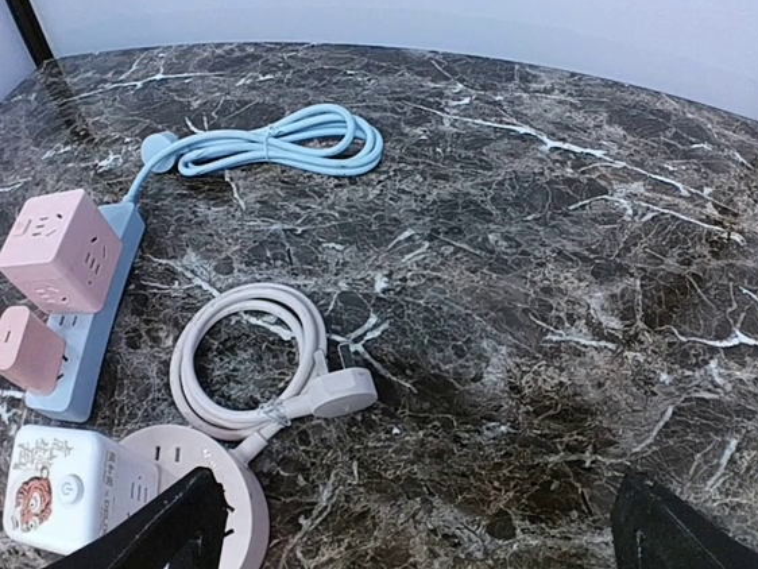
Is the list [the white plug, the blue power strip] already sorted by image x from largest to smallest, with x growing rightward? Format: JSON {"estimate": "yes"}
Which horizontal direction in the image must a gripper holding the pink cube @ 61,247 go to deliver it to the white plug, left or right? Format: JSON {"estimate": "right"}
Swiping the pink adapter away from the gripper: left or right, from the camera's view? Format: JSON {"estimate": "left"}
Consider two claims. First: the white cube @ 61,483 is farther from the lens than the pink adapter. Second: the pink adapter is farther from the lens than the white cube @ 61,483. Which one is correct, the second claim or the first claim? Format: JSON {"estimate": "the second claim"}
